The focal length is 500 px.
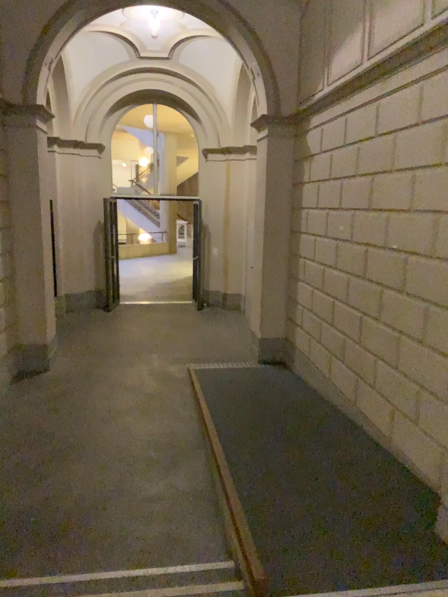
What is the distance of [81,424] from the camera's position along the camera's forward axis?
15.0ft

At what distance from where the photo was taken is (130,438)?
14.3ft

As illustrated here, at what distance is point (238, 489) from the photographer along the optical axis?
3025 mm

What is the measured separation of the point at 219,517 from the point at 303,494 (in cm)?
63

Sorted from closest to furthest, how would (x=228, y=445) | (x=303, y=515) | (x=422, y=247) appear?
(x=303, y=515), (x=422, y=247), (x=228, y=445)

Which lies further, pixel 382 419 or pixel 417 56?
pixel 382 419

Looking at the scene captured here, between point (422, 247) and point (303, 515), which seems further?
point (422, 247)

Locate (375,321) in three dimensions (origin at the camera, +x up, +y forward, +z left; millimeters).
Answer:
(-235, 3916, -1201)

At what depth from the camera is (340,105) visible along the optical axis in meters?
4.59

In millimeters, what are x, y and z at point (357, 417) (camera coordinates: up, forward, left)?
(-1080, 4281, -1152)

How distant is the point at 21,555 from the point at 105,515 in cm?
56

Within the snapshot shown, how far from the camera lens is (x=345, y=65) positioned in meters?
4.54

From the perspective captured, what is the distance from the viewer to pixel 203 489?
11.9ft

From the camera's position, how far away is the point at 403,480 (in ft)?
10.5

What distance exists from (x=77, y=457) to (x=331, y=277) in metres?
2.80

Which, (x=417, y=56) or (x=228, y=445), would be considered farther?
(x=228, y=445)

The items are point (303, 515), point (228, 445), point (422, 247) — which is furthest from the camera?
point (228, 445)

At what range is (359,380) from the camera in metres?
4.21

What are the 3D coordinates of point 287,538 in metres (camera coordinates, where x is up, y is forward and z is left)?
(-1.26, 2.54, -0.33)

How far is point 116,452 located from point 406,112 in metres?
3.40

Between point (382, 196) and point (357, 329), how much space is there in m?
1.15

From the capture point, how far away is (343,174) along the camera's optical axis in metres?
4.57

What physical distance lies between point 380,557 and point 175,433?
2387mm
